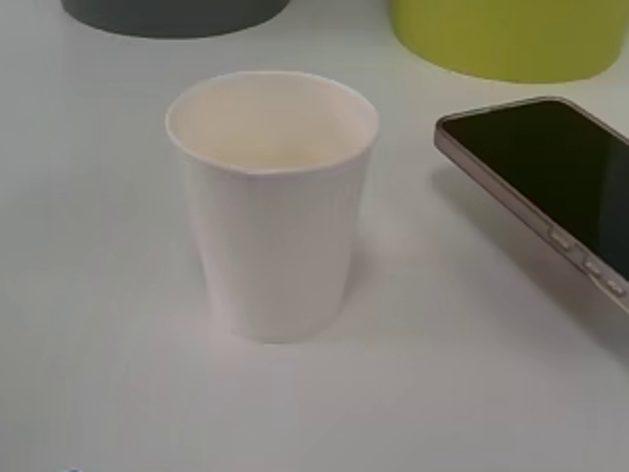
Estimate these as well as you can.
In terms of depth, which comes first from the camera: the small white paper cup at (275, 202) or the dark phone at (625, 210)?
Should be the small white paper cup.

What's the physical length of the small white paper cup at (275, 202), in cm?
I make the small white paper cup at (275, 202) about 10.1 cm.

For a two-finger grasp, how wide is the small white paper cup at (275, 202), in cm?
Looks like 5.8 cm.

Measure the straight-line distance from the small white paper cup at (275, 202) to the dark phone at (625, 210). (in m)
0.150 m

